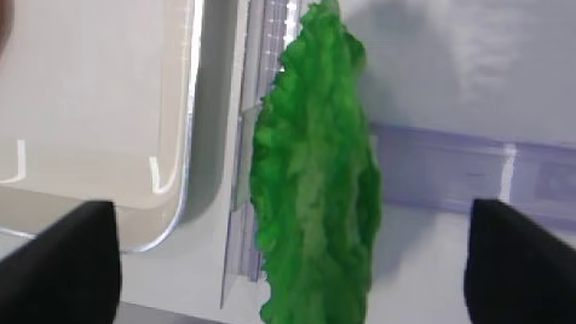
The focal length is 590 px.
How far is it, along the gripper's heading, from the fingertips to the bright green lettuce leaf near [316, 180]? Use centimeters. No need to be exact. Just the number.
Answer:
3
